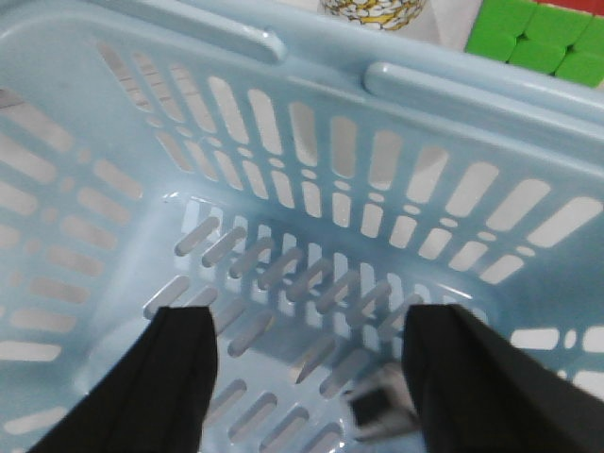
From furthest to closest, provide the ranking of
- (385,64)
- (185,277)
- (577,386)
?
(185,277)
(385,64)
(577,386)

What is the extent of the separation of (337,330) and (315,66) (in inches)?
7.47

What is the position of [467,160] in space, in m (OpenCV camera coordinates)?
(0.065, -0.021, 0.179)

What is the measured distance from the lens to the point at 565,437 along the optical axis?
6.5 centimetres

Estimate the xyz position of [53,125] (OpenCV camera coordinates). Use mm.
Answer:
(-123, -45, 236)

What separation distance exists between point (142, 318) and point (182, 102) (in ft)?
0.531

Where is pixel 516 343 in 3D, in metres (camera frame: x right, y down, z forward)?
(0.124, 0.073, 0.266)

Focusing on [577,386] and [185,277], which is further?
[185,277]

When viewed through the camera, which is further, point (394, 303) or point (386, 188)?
point (394, 303)

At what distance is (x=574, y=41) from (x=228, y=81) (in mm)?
213

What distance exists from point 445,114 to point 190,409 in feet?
0.417

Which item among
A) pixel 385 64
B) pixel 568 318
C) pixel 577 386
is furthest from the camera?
pixel 568 318

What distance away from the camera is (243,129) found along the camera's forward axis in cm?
23.1

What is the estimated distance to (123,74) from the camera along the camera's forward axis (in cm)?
22.6

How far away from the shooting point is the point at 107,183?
28.6cm

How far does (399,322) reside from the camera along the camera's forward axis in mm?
306

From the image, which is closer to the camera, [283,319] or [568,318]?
[568,318]

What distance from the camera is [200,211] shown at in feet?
1.117

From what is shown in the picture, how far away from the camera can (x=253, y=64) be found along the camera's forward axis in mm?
181

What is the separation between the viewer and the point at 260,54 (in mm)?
174

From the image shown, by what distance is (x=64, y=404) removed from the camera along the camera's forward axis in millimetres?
290

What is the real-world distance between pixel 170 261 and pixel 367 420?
168 mm

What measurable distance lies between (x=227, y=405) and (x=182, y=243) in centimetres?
11.4
